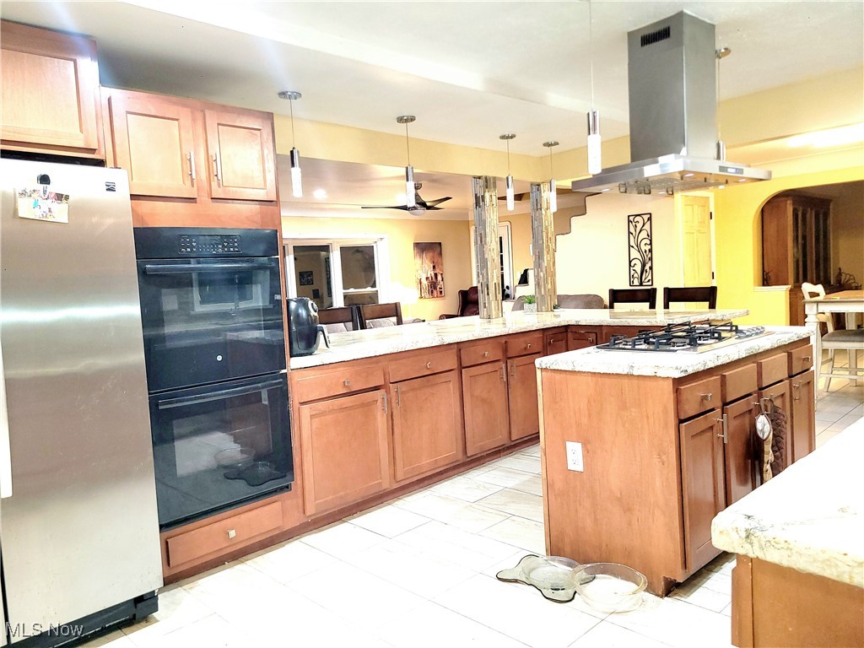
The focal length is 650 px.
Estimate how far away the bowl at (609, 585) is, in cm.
254.3
